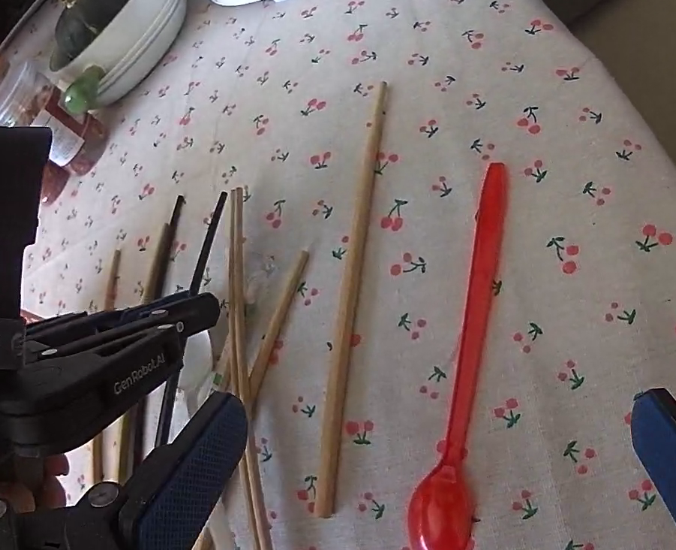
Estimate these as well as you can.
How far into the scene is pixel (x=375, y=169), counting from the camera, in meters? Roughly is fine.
0.25
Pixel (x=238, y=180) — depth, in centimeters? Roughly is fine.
29
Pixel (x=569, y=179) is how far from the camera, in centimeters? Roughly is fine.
19
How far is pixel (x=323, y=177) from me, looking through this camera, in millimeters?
262
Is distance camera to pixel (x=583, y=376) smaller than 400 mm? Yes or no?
yes
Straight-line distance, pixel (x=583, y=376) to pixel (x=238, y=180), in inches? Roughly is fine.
9
